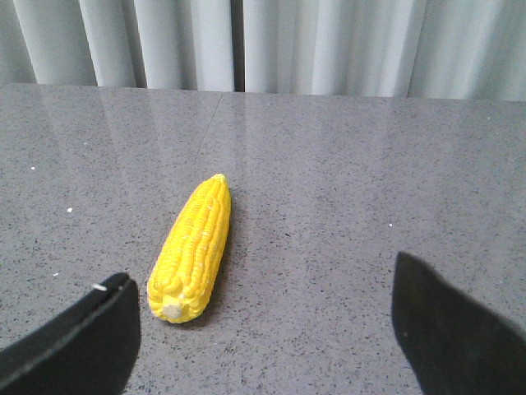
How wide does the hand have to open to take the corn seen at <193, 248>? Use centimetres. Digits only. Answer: 4.8
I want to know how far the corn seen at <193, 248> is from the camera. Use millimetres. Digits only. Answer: 316
